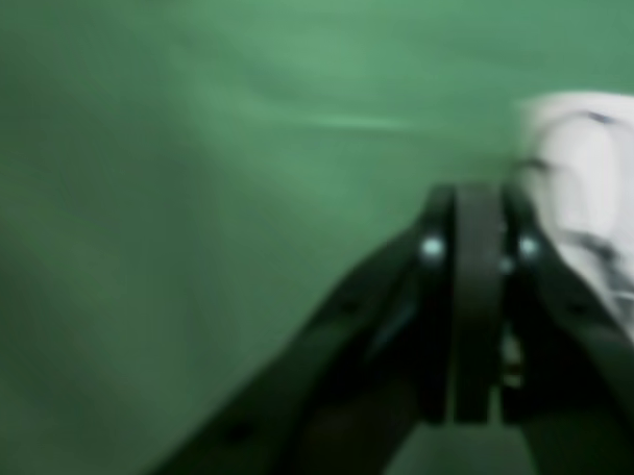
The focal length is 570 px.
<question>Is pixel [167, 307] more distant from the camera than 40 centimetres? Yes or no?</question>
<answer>no</answer>
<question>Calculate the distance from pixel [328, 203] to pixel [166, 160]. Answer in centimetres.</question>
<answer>5.0 centimetres</answer>
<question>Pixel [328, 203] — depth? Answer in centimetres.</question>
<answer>18.6 centimetres</answer>
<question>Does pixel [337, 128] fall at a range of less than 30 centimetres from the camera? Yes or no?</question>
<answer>yes</answer>
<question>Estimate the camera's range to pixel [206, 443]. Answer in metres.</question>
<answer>0.066 metres</answer>
